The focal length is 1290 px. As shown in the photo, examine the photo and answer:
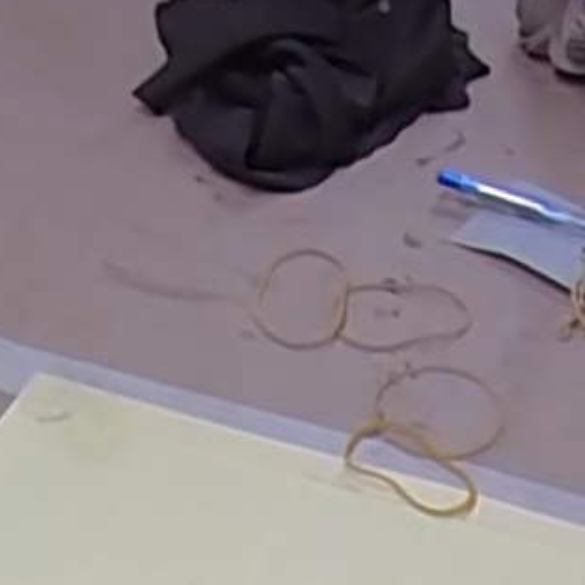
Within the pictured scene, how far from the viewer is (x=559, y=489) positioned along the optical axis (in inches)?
17.20

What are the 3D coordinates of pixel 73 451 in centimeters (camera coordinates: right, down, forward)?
(-7.5, 5.5, 44.8)

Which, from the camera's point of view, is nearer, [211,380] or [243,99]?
[211,380]

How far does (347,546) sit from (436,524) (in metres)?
0.031

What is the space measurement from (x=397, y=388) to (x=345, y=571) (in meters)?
0.083

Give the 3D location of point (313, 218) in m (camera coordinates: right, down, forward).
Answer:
(0.009, -0.031, 0.542)

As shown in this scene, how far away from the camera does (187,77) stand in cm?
59.4

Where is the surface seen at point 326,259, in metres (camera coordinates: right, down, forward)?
(0.014, -0.013, 0.526)

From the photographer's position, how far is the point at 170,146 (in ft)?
1.902

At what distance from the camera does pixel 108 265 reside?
52.1cm

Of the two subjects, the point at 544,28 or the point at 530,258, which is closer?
the point at 530,258

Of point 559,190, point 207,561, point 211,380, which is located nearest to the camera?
point 207,561

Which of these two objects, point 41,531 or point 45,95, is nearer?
point 41,531

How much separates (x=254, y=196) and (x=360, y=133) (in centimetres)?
6.5

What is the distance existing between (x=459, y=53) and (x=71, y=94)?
0.188m

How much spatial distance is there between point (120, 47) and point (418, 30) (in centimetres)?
14.3

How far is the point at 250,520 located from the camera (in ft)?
1.400

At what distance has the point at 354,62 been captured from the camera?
611 mm

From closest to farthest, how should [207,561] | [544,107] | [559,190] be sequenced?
[207,561]
[559,190]
[544,107]

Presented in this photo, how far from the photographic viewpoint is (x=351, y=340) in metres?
0.494

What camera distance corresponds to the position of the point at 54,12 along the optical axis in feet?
2.164

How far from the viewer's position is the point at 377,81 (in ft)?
1.980

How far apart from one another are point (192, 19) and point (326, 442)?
0.254 meters
